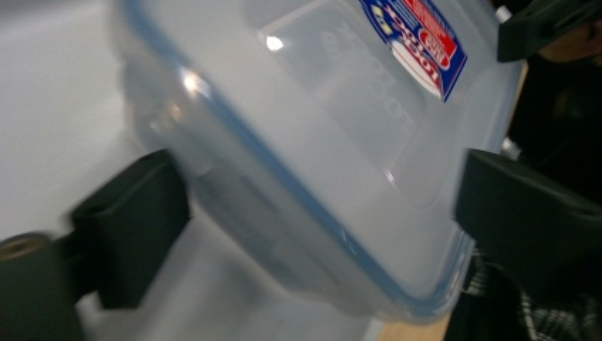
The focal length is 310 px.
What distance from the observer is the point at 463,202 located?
94mm

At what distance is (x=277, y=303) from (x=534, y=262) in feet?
0.31

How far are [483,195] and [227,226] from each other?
0.09 m

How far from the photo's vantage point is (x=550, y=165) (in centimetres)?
39.8

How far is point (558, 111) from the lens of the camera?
15.18 inches

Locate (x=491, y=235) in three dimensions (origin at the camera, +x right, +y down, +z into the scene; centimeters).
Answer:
(5.2, 1.8, 8.4)

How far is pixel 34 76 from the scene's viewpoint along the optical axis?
0.12 m

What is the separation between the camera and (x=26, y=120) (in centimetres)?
11.2

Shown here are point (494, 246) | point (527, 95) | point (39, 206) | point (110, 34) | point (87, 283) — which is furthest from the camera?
point (527, 95)

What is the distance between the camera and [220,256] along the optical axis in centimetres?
12.7

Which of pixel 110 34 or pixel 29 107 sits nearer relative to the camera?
pixel 29 107

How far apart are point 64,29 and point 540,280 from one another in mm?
188

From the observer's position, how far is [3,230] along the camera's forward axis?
0.10 m

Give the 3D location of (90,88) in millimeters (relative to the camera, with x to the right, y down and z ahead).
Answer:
(-87, -34, 126)

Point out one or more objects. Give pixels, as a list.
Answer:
- container [298,142]

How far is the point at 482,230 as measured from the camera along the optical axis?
8.7 centimetres

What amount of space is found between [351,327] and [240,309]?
0.180 ft

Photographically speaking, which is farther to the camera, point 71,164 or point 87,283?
point 71,164
